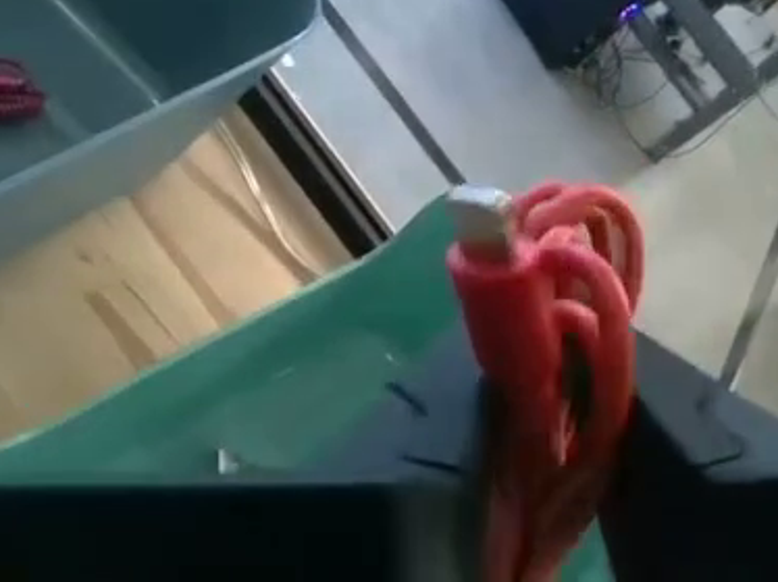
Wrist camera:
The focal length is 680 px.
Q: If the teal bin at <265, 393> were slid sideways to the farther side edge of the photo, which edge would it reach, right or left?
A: right
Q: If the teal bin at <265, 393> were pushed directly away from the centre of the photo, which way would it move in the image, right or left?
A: left
